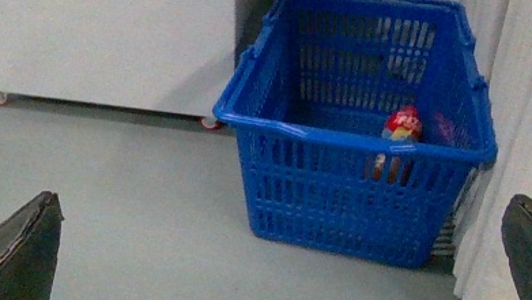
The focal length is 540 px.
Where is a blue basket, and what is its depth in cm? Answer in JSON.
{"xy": [339, 57], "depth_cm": 100.6}
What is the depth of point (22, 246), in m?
0.08
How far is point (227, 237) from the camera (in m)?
0.81
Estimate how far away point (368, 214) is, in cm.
72.6
